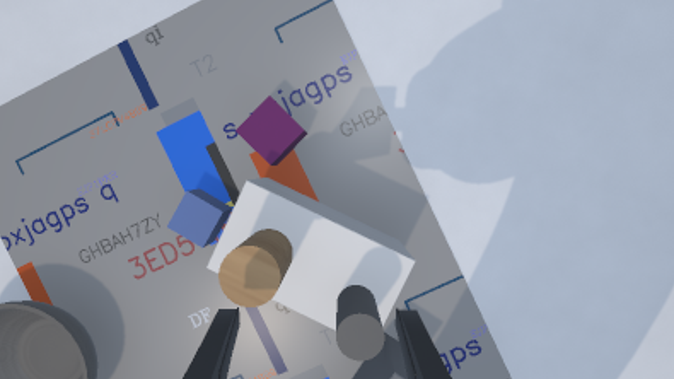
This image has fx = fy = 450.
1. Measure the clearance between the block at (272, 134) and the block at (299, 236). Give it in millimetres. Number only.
11
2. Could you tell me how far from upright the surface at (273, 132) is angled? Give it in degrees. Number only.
90
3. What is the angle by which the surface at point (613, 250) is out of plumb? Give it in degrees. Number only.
90
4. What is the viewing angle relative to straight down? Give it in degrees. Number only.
3
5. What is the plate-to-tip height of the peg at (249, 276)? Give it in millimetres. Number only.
53
